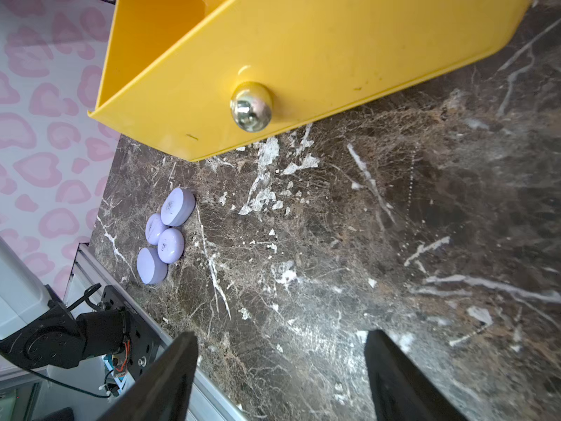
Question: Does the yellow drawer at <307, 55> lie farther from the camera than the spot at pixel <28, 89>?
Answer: nope

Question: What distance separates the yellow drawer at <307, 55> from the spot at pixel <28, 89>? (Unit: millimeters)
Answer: 661

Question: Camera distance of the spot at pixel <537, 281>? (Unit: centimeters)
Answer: 15.5

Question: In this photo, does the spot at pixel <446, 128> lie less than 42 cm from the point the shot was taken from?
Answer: yep

